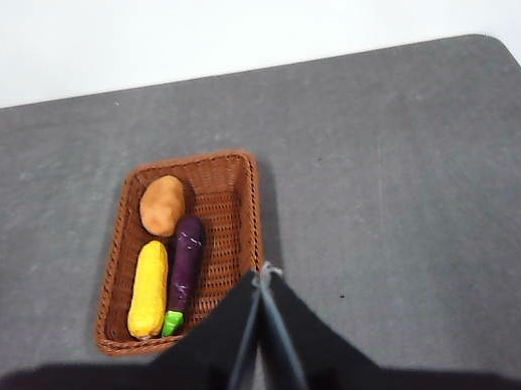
> In standard image coordinates, is the x value of the yellow corn cob less than half the image width?
yes
> If the brown potato were shoved to the right across the picture, would it head toward the middle or the edge?
the middle
